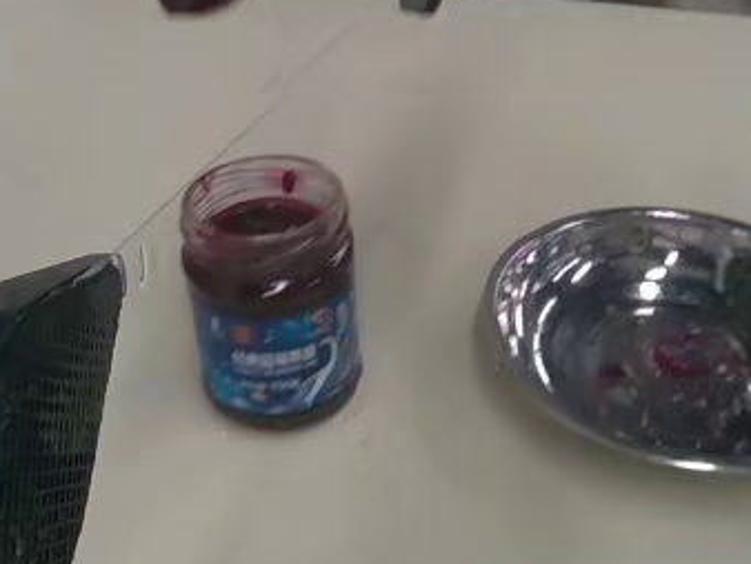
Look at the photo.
In this image, is the jam jar at column 267, row 254 narrower than 11 centimetres? Yes or no?
=> Yes.
Find the distance between the jam jar at column 267, row 254 and the camera. No need to be exact. Tell me briefly.
=> Approximately 25 centimetres.
How long is the jam jar at column 267, row 254 please? No need to be exact. Tell me briefly.
=> Roughly 9 centimetres at its longest.
